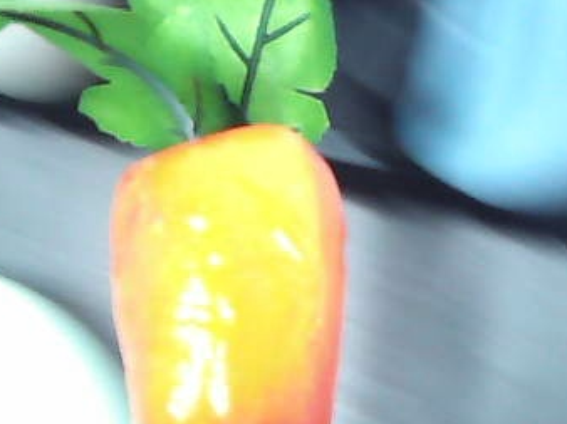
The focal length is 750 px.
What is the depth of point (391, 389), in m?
0.239
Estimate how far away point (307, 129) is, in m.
0.143
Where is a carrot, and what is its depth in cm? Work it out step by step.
Location: (225, 218)
Endpoints: (133, 423), (327, 423)
Size in the image = 327 - 133 = 194 px
Physical size ≈ 2.9 cm
Depth = focal length * physical size / size in the image = 750 * 2.9 / 194 = 11.2 cm
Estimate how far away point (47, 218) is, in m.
0.285
